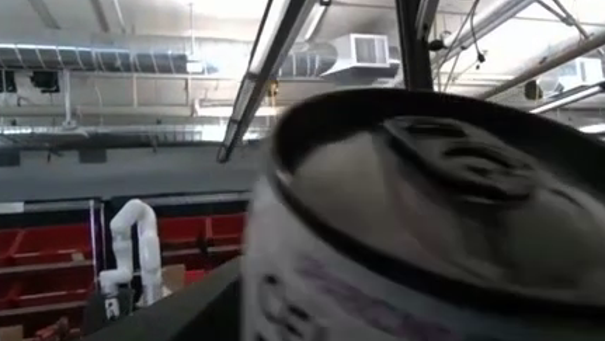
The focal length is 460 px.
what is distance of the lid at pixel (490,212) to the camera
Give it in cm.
6.4cm

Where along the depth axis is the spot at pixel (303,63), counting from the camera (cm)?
411.9cm

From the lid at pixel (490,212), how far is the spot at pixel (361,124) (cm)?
3.0cm

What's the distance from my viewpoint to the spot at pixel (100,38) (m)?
4.173m

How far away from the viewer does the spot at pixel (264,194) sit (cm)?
6.5cm

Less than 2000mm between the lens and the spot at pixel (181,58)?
No

